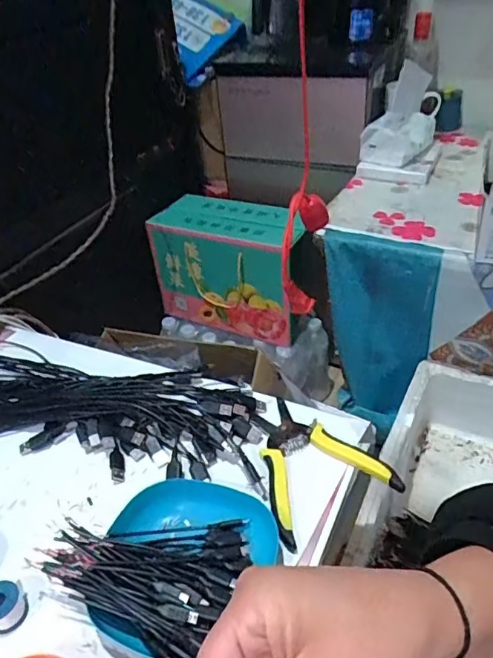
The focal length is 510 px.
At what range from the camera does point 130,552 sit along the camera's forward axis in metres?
0.402

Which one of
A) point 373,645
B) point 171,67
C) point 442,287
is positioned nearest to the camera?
point 373,645

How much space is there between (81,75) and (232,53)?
1.402 ft

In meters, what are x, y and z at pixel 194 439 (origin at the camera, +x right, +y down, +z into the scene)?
(-0.052, 0.111, 0.512)

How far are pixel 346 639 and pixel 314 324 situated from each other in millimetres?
933

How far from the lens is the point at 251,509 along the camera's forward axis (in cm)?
43.6

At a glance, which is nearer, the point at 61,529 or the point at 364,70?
the point at 61,529

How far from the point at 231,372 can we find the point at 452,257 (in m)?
0.383

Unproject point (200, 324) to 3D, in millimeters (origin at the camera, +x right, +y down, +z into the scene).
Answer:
(-103, -11, 1151)

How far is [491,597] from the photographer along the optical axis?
234mm

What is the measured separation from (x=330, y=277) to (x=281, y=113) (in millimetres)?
299

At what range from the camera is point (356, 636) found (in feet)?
0.663

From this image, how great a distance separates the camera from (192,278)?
1.071 m

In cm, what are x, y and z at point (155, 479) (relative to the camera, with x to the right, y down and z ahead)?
(-8.9, 14.8, 50.1)

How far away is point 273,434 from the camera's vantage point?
0.523 metres

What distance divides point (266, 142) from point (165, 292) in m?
0.394

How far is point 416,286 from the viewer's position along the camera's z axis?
79.2 centimetres

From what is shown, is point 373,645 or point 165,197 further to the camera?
point 165,197

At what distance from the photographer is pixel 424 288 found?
31.09 inches

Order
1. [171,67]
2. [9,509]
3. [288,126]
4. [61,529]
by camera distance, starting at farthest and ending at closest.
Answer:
[171,67]
[288,126]
[9,509]
[61,529]

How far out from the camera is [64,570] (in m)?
0.390

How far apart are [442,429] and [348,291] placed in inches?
12.90

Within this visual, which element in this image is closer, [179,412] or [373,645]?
[373,645]
